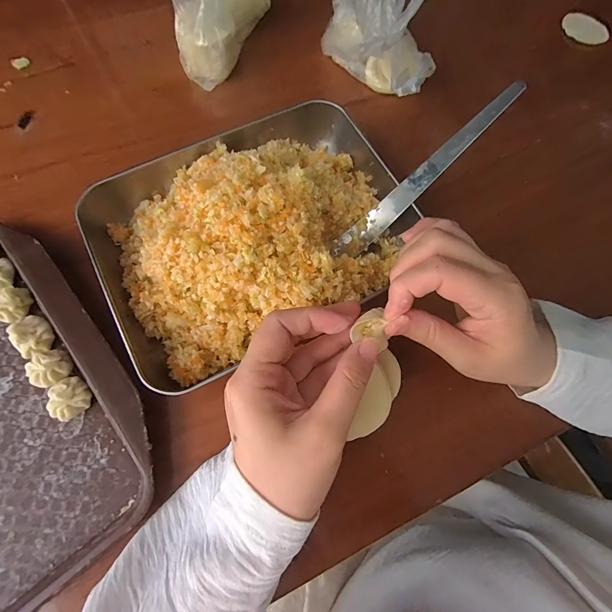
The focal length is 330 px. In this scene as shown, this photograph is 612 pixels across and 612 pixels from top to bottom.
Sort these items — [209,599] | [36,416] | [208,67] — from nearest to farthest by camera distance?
[209,599] → [36,416] → [208,67]

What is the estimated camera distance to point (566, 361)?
0.728ft

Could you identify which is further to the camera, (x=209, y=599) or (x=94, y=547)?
(x=94, y=547)

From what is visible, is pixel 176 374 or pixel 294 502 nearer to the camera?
pixel 294 502

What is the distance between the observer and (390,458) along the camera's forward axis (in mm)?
260

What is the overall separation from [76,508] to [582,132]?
61.9 cm

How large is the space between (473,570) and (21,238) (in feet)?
1.513

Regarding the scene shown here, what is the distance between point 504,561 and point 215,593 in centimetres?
22.7

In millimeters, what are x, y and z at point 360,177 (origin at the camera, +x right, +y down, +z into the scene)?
(53, -125, 319)

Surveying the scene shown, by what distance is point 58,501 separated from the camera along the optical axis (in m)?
0.238

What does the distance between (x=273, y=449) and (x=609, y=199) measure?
17.54 inches

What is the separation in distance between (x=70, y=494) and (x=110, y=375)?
0.303 feet

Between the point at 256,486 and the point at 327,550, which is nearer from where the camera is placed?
the point at 256,486

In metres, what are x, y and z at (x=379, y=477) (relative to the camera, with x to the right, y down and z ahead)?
(0.057, 0.134, 0.255)

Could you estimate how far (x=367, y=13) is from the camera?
27.0cm

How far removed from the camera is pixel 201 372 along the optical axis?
25.4 cm

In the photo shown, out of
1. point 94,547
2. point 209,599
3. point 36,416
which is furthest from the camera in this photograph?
point 36,416

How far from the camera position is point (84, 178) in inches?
13.42

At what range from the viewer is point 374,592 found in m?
0.317

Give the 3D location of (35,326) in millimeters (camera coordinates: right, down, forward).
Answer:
(-221, 16, 267)

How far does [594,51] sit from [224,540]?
658 millimetres

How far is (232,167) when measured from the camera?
10.10 inches

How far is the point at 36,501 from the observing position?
23.8cm
